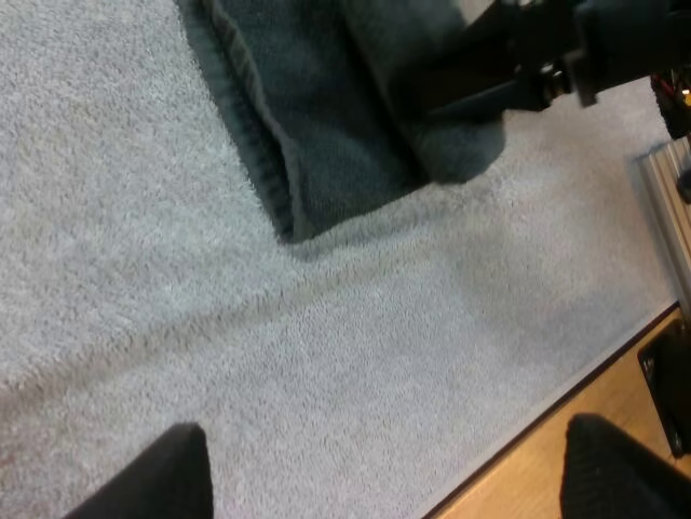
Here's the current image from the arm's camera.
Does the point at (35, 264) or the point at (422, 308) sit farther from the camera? The point at (422, 308).
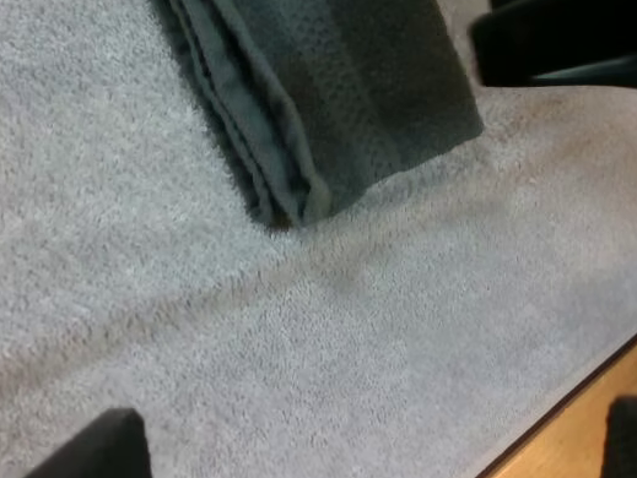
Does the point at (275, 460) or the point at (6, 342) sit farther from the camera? The point at (275, 460).
